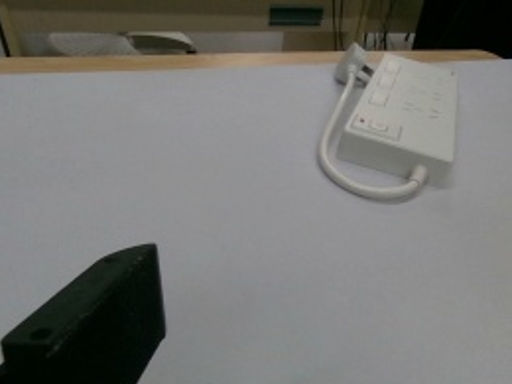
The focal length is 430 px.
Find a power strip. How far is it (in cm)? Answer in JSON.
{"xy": [398, 136], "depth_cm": 32.4}
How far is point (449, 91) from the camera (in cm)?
42.0
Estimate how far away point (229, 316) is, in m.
0.210
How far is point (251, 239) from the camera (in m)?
0.254
